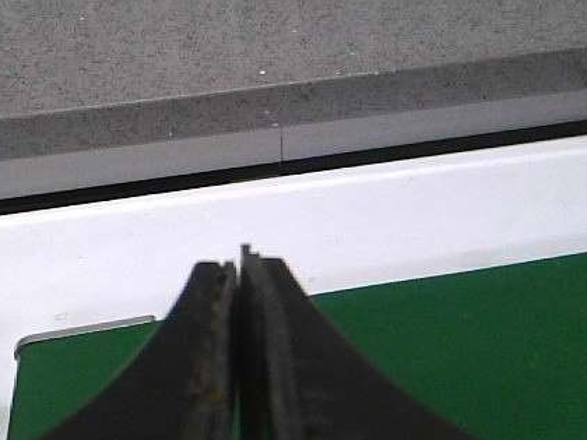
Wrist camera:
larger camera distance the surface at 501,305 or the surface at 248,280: surface at 501,305
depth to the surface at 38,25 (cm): 59
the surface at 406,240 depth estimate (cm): 52
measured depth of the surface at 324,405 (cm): 7
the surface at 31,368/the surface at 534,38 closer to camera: surface at 31,368
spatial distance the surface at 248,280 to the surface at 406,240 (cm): 42
